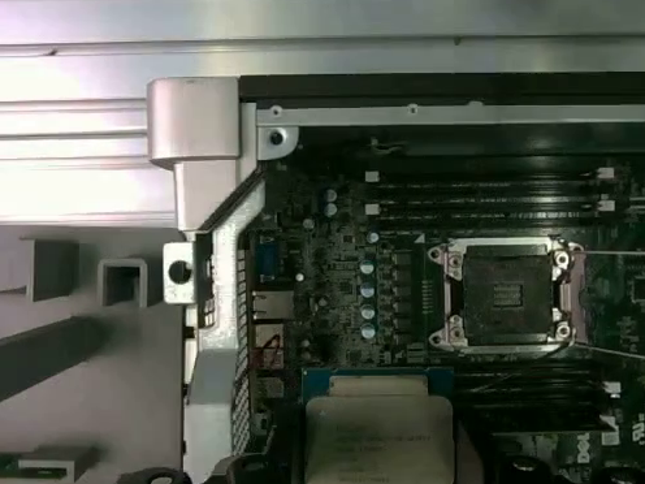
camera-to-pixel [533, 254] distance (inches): 13.0
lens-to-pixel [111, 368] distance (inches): 14.1
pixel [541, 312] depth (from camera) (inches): 13.0
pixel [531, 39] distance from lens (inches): 13.8
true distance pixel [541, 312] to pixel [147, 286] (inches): 9.8
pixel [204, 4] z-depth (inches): 14.0
